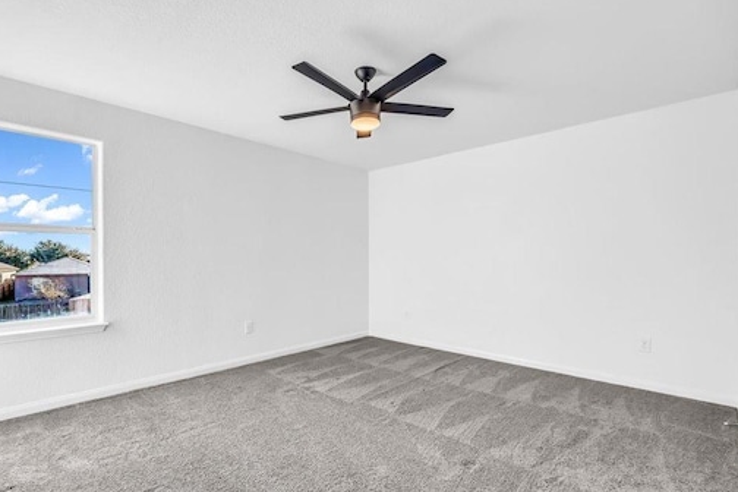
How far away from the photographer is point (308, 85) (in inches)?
113

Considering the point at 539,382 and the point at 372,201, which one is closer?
the point at 539,382

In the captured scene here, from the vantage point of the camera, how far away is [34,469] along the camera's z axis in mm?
1947

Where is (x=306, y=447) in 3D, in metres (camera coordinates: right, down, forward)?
(-0.38, 1.21, 2.33)

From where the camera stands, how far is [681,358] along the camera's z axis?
3.43 m

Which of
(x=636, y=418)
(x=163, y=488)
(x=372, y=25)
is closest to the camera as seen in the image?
(x=163, y=488)

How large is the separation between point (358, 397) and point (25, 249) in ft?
9.03

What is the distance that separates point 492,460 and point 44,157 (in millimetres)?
3694

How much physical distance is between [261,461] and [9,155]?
277 centimetres

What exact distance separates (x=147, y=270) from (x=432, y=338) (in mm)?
3260

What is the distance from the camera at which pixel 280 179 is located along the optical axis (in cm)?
446

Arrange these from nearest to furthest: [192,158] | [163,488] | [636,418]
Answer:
[163,488] → [636,418] → [192,158]

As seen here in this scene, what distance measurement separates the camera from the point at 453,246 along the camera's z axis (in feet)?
15.8

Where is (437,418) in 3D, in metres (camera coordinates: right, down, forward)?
(0.47, 1.21, 2.82)

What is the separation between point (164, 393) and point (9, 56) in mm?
2567

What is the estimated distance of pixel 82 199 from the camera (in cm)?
304

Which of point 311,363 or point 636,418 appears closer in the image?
point 636,418

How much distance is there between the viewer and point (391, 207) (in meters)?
5.41

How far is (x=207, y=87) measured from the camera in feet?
9.42

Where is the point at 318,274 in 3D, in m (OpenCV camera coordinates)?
(-0.64, 0.36, 4.89)

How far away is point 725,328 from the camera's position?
3284mm

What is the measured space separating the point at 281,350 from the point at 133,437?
2.09 meters
